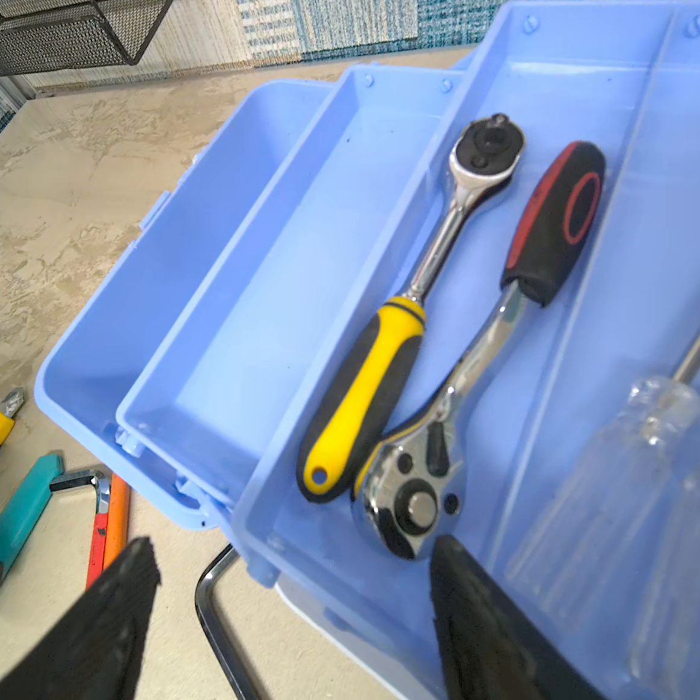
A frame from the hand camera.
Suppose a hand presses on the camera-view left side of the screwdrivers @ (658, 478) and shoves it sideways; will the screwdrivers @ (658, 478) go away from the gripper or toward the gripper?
away from the gripper

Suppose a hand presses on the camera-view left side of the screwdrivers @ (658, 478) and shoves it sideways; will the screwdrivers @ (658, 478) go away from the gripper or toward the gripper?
away from the gripper

